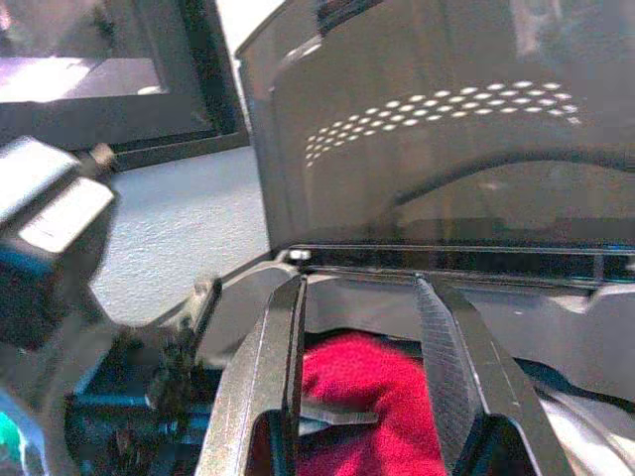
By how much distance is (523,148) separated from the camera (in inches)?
12.64

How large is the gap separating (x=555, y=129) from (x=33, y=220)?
0.331 metres

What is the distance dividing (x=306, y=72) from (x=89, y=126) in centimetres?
31.0

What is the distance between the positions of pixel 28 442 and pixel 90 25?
0.601 m

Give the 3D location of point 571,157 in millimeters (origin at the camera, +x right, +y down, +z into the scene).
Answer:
(190, -57, 302)

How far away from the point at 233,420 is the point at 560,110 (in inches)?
12.83

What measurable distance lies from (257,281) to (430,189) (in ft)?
0.764

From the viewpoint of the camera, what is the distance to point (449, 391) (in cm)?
8.1

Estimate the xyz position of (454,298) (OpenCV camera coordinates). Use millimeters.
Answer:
(30, 15, 90)

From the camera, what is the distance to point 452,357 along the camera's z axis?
80 millimetres

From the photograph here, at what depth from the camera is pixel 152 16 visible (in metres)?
0.614

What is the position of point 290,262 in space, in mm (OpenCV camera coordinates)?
(-36, 38, 510)

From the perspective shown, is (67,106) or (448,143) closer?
(448,143)

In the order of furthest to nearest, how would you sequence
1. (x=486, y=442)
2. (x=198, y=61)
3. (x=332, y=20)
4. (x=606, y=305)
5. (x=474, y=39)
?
(x=198, y=61)
(x=332, y=20)
(x=474, y=39)
(x=606, y=305)
(x=486, y=442)

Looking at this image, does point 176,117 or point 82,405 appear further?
point 176,117

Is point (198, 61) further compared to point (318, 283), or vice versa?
point (198, 61)

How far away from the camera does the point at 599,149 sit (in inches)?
11.39

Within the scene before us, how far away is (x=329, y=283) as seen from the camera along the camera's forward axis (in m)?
0.461

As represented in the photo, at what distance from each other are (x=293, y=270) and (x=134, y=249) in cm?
22.8

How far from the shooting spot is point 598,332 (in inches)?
11.25

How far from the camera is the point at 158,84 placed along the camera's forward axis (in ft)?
2.048

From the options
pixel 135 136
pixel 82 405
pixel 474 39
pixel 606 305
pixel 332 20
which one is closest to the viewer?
pixel 82 405

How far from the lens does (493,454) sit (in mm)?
68
